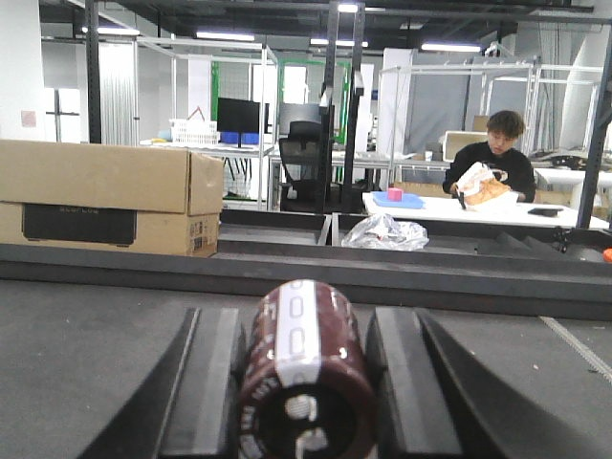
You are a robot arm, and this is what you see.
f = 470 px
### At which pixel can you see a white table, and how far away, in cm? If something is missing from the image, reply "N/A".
(431, 208), 200 cm

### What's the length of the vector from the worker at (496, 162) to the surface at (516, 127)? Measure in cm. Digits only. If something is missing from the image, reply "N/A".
21

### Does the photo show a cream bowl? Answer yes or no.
No

